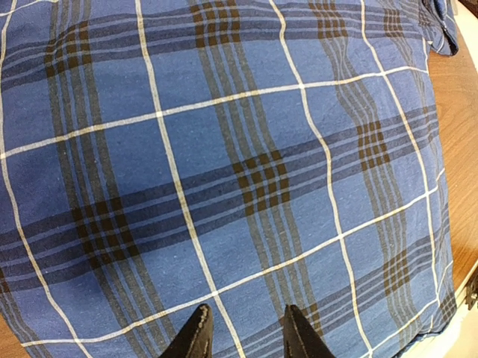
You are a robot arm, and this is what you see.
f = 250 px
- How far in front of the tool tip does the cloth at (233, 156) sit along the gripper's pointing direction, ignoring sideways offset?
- 9.3 centimetres
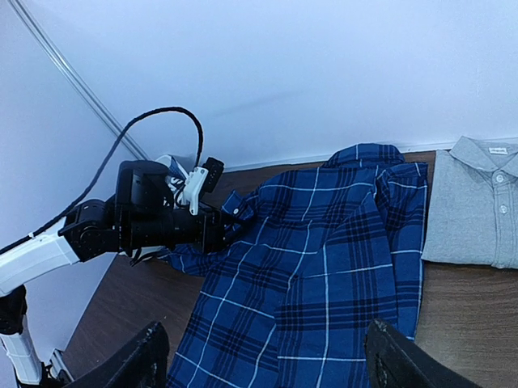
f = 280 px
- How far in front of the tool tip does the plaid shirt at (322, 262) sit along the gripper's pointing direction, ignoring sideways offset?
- 25.0 centimetres
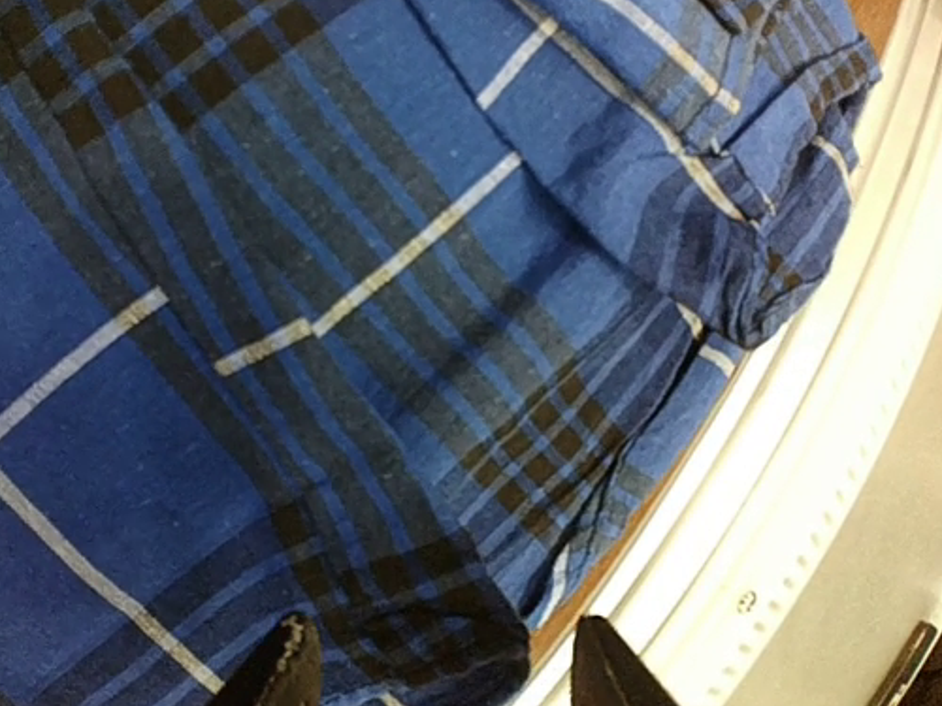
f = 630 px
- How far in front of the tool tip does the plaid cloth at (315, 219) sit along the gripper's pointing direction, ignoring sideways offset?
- 4.4 centimetres
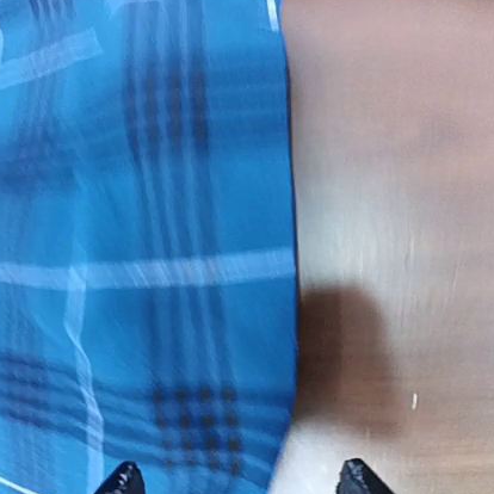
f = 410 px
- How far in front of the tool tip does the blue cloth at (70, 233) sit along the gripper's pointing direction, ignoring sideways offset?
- 10.7 centimetres
